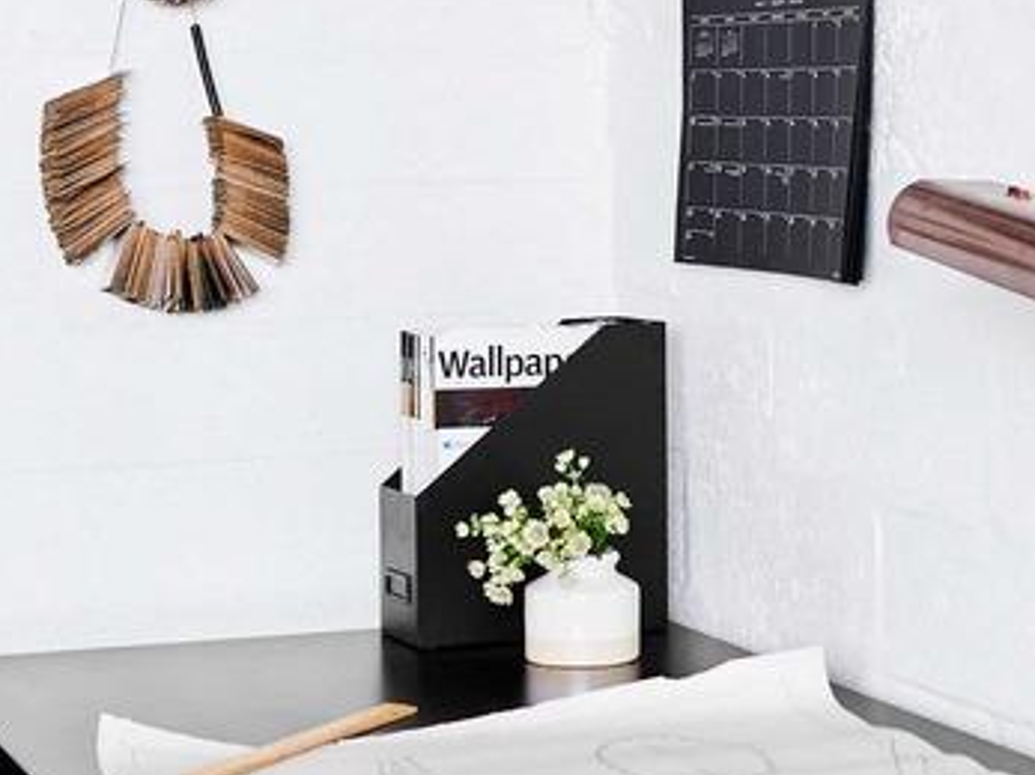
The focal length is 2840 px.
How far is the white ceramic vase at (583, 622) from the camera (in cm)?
265.8
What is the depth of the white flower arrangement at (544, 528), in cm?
275.0
